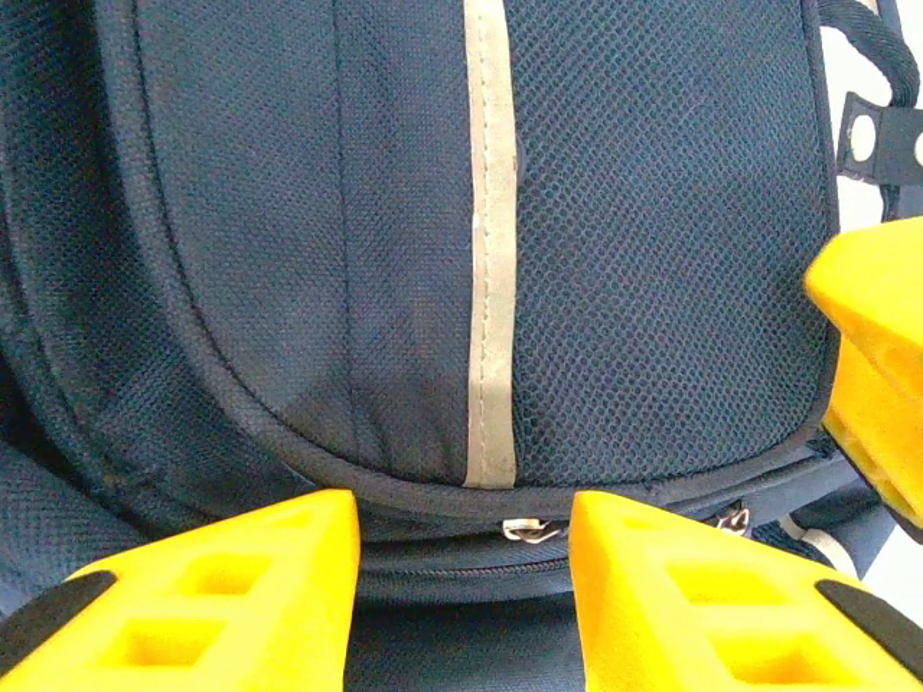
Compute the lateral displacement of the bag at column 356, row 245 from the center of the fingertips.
left 0.020 meters
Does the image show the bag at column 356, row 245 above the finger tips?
yes
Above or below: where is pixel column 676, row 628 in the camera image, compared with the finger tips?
below
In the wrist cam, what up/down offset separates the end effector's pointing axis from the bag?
up 0.038 meters
